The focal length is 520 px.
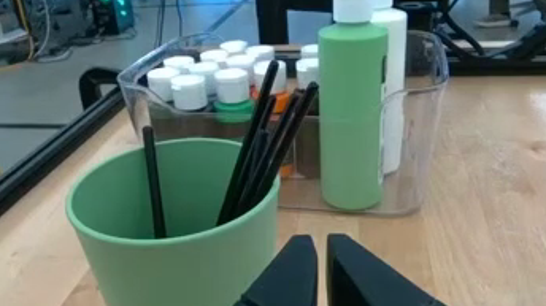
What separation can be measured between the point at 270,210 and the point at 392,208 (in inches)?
8.52

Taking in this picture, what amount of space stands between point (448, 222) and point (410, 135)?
0.073 m

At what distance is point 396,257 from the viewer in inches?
13.88

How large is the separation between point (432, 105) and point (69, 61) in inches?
161.94

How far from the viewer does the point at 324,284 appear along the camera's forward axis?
1.058ft

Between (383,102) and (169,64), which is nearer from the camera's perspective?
(383,102)

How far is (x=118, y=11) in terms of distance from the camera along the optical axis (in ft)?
15.011

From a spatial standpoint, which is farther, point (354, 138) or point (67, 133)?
point (67, 133)

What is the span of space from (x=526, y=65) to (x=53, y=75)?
3.636 meters

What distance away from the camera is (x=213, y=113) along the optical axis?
0.401m

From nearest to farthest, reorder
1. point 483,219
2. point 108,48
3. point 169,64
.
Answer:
point 483,219 → point 169,64 → point 108,48

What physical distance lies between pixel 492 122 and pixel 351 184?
0.238 metres

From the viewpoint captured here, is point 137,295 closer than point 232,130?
Yes

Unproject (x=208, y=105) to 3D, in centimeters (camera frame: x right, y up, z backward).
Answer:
(-5.2, 3.8, -41.3)

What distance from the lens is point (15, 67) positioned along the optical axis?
3.941m

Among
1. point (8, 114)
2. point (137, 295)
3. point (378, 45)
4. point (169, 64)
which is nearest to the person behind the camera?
point (137, 295)

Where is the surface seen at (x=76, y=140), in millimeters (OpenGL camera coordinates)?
(-212, 14, -554)

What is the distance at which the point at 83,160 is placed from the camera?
519 millimetres

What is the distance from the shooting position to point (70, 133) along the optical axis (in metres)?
0.549

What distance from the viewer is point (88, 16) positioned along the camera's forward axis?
179.27 inches

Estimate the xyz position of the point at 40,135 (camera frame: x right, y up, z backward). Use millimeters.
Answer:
(-1243, 93, -2728)

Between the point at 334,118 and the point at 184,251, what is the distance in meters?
0.210

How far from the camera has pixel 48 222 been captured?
0.417 meters
